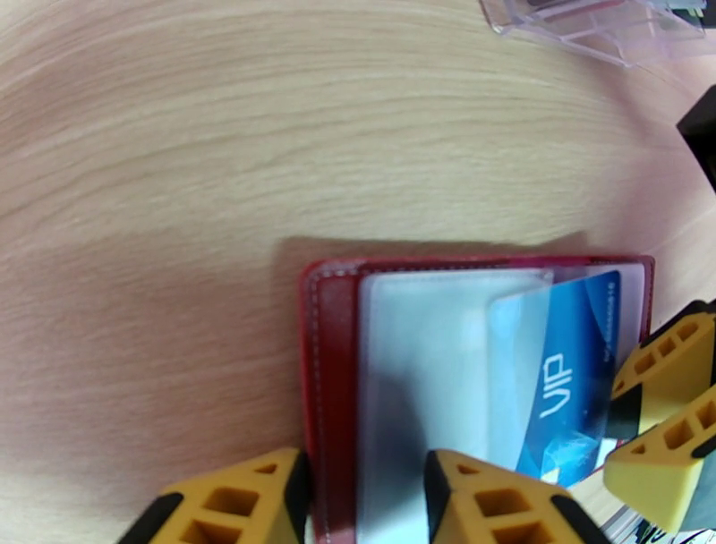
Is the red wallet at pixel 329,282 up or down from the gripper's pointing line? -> up
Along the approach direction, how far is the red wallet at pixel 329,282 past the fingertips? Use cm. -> 1.5 cm
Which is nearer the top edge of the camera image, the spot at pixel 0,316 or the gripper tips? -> the spot at pixel 0,316
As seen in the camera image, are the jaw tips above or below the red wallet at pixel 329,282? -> below
